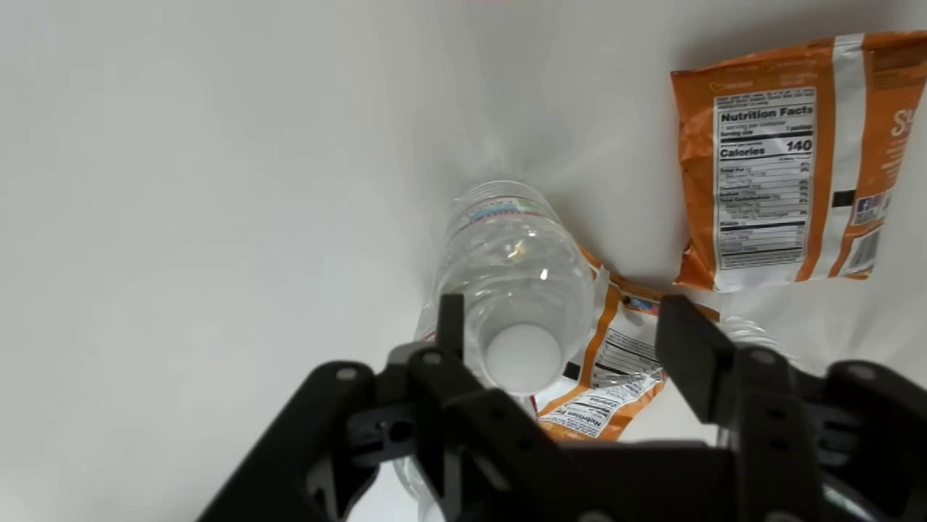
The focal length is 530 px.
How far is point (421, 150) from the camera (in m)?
0.34
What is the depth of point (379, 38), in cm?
31.6
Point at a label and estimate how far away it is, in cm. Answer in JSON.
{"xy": [764, 120], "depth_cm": 30.1}
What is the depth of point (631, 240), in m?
0.35
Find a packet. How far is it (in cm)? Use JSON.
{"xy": [797, 113], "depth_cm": 29.8}
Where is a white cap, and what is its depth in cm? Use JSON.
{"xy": [523, 359], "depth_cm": 16.7}
